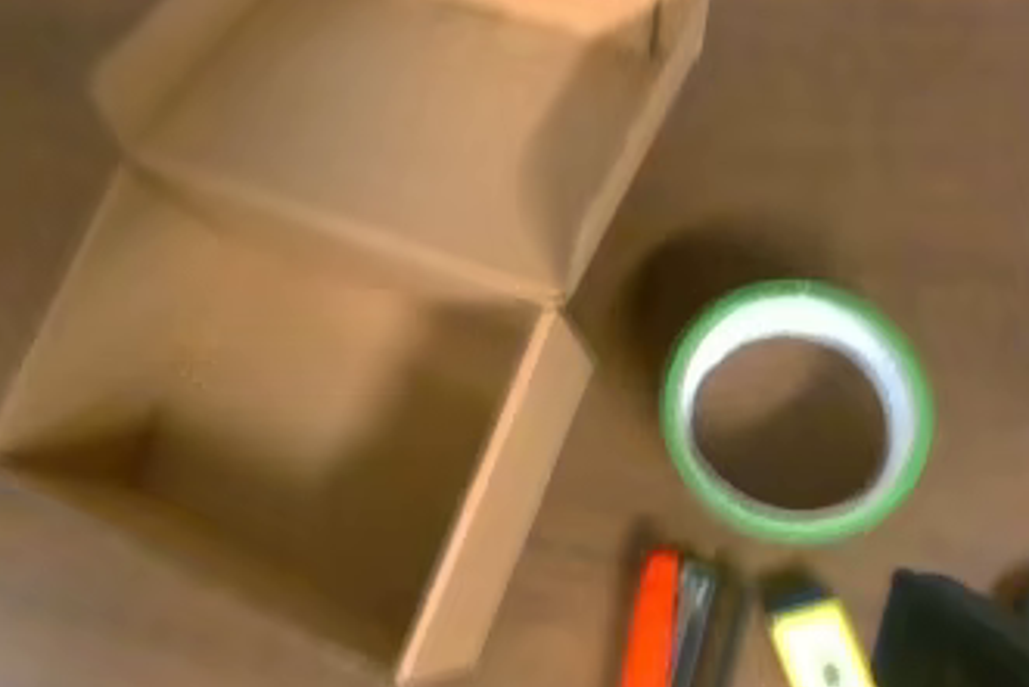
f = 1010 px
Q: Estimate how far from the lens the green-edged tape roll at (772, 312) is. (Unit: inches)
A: Measured from the camera, the green-edged tape roll at (772, 312) is 14.8 inches away.
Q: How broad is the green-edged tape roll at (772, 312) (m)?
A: The span of the green-edged tape roll at (772, 312) from edge to edge is 0.088 metres.
